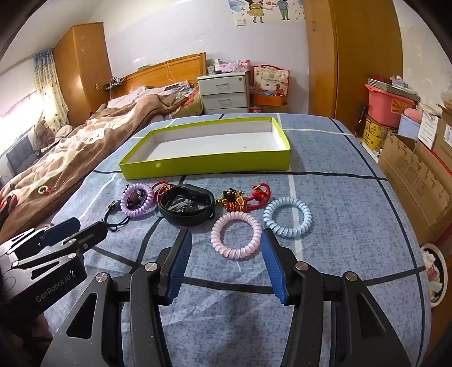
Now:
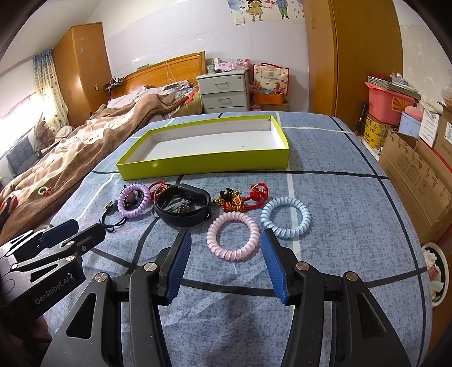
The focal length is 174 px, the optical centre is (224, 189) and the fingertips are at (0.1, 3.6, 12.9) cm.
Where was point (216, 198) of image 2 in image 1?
[220, 198]
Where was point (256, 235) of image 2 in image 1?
[259, 234]
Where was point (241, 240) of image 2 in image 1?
[244, 239]
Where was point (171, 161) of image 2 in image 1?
[173, 161]
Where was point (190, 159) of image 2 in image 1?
[193, 160]
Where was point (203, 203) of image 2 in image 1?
[207, 202]
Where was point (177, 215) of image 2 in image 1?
[181, 214]
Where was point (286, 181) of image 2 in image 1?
[287, 181]
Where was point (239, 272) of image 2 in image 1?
[243, 271]
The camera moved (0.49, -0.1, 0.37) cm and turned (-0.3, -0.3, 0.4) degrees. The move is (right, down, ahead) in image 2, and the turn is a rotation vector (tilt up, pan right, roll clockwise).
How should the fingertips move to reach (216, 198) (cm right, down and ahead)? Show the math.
In image 1: (220, 198)
Lens distortion: small
Corrected for the turn = (220, 198) rotated by (0.3, 0.3, -0.4) degrees = (221, 197)
Disparity in x = 221 - 216 = 5 px, too small to triangulate
Depth ≈ 20.0 cm
Right of the camera = (x - centre x) · depth / focal length = (216 - 224) · 20.0 / 174 = -0.9 cm
Down from the camera = (y - centre y) · depth / focal length = (198 - 189) · 20.0 / 174 = 1.0 cm
From the fingertips = (right, down, depth) - fingertips = (-0.9, 1.0, 20.0) - (0.1, 3.6, 12.9) = (-1.0, -2.6, 7.1) cm
Between the fingers? no
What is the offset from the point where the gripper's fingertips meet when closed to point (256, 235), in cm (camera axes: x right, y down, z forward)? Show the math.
In image 1: (259, 234)
Lens distortion: small
Corrected for the turn = (259, 234) rotated by (0.3, 0.3, -0.4) degrees = (260, 233)
Disparity in x = 260 - 256 = 4 px, too small to triangulate
Depth ≈ 15.7 cm
Right of the camera ≈ 3.0 cm
Down from the camera ≈ 4.3 cm
From the fingertips = (right, down, depth) - fingertips = (3.0, 4.3, 15.7) - (0.1, 3.6, 12.9) = (2.9, 0.7, 2.8) cm
Between the fingers? no
